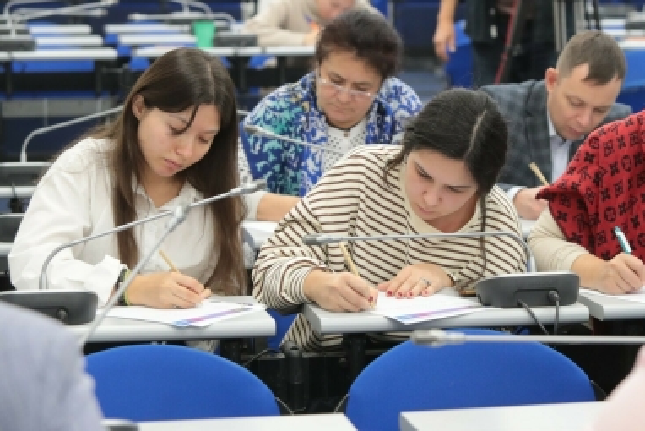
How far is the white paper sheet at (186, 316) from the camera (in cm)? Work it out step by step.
Endpoints: (108, 316), (261, 304)
Physical span ≈ 29.5 cm
Span in pixels = √((261 - 108)² + (316 - 304)²) = 153 px
Focal length ≈ 1200 px
Distance = focal length × physical span / span in pixels = 1200 × 29.5 / 153 = 231.4 cm
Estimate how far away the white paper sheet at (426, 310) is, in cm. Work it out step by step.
Endpoints: (374, 306), (481, 307)
Physical span ≈ 21.2 cm
Span in pixels = √((481 - 374)² + (307 - 306)²) = 107 px
Distance = focal length × physical span / span in pixels = 1200 × 21.2 / 107 = 237.8 cm
